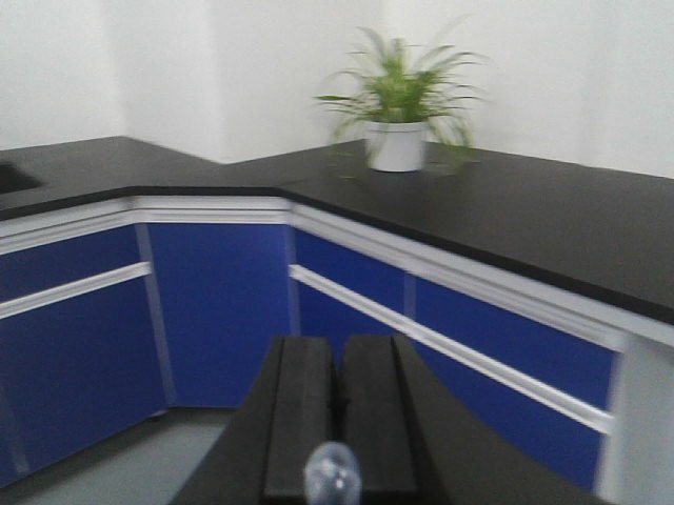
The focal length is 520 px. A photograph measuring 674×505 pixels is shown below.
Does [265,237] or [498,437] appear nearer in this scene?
[498,437]

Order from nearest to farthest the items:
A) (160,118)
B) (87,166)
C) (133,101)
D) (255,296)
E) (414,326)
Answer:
(414,326), (255,296), (87,166), (160,118), (133,101)

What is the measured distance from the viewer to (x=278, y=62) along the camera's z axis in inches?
60.22

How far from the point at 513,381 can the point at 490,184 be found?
0.50 meters

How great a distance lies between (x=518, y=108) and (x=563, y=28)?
238 millimetres

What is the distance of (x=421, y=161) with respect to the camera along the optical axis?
139.0 centimetres

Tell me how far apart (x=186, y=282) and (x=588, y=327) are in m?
0.98

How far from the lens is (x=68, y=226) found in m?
1.23

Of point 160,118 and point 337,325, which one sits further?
point 160,118

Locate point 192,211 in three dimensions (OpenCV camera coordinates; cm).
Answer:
(-36.1, -5.9, 131.0)

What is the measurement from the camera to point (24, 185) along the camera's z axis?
1316 millimetres

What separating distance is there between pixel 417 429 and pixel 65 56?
207.1 cm

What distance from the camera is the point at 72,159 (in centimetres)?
159.2

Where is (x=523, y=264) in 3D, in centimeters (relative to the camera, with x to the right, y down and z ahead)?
(28.7, 4.5, 79.8)

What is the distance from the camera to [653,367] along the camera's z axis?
0.73 m

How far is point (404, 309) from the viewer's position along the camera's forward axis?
41.74 inches

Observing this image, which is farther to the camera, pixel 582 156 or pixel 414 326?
pixel 582 156

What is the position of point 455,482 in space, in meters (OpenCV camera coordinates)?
(0.016, 0.033, 0.069)

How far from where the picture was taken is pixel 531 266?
789 mm

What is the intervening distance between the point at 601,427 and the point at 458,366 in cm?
25.8

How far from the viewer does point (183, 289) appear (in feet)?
4.55

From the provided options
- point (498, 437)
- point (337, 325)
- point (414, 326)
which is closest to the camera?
point (498, 437)

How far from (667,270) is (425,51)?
1.17 meters
